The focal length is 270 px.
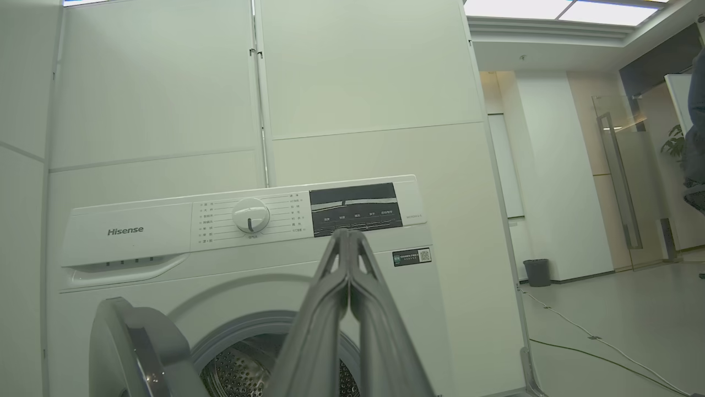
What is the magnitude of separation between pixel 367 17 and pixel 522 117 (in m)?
2.97

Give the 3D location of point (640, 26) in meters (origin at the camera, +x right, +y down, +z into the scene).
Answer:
(3.512, -2.289, 2.971)

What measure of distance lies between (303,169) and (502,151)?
3269mm

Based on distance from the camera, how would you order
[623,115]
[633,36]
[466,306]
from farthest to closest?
[623,115] > [633,36] > [466,306]

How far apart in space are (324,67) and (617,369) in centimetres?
202.9

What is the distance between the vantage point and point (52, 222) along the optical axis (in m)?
1.02

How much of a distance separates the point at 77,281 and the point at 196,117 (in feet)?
3.06

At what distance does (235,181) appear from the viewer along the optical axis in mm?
1121

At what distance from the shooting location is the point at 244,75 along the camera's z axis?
3.850 ft

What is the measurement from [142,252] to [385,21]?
135.2 cm

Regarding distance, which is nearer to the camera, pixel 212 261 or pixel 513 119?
pixel 212 261

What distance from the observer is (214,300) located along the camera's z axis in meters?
0.43

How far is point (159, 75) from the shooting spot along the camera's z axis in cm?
114.7

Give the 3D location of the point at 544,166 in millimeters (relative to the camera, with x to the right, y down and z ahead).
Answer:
(2375, -588, 3261)

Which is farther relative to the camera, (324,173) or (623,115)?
(623,115)

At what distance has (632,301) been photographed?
7.071 feet

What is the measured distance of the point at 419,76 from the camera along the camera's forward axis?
121.2cm

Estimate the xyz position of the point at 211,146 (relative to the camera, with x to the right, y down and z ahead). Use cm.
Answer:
(-58.8, -28.6, 112.5)

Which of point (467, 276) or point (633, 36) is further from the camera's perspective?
point (633, 36)

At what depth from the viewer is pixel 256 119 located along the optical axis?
1155 mm

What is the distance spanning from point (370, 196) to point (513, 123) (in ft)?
12.52

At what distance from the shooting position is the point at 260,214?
1.425ft

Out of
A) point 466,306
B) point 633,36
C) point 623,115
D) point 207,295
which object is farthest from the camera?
point 623,115
